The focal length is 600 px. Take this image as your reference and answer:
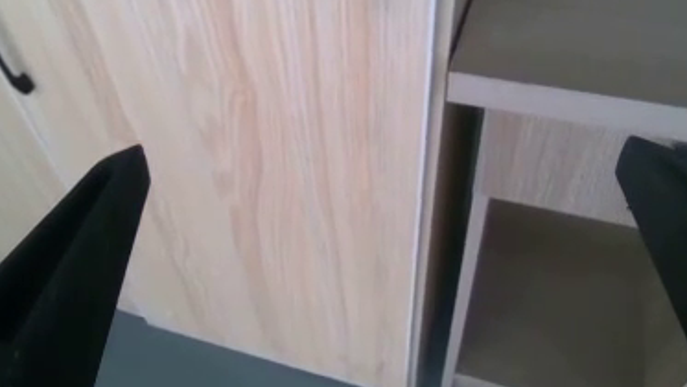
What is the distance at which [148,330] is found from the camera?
1.087 m

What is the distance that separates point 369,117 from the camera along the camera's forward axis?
503mm

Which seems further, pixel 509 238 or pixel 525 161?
pixel 509 238

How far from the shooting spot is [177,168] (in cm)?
66.4

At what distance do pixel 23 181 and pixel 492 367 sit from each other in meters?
0.727

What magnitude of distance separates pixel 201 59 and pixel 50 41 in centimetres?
17.3

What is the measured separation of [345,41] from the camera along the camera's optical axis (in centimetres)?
45.1

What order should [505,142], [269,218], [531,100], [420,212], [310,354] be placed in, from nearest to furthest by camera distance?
[531,100]
[505,142]
[420,212]
[269,218]
[310,354]

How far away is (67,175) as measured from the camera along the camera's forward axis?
0.778m

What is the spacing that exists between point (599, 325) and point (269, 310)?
19.29 inches

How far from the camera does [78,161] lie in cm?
73.6

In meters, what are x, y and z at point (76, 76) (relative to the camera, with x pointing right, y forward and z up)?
(-0.270, 0.601, 0.117)

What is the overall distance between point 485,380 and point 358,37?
607mm

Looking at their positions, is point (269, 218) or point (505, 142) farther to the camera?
point (269, 218)

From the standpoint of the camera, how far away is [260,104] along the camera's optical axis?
1.752 feet

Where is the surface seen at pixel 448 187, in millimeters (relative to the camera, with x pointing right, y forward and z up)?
(102, 596, 5)

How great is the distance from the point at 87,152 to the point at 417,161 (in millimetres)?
414

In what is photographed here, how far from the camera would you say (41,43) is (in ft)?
1.902

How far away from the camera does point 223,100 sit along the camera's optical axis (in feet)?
1.807

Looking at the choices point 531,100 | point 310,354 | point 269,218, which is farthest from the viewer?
point 310,354

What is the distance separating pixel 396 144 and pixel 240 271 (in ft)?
1.236

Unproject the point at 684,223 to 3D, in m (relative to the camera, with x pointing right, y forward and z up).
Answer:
(0.060, 0.109, -0.005)

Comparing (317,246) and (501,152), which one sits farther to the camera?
(317,246)
